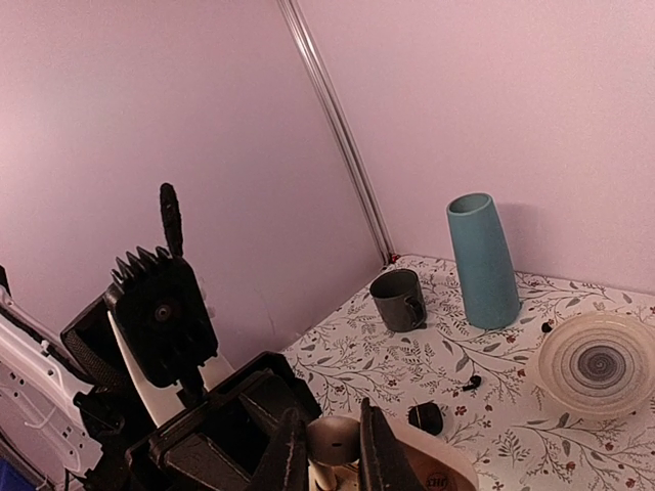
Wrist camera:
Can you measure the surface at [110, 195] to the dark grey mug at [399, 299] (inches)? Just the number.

22

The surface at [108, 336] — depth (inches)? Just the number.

7

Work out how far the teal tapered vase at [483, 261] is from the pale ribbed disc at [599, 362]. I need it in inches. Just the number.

9

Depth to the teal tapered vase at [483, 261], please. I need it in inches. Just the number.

19

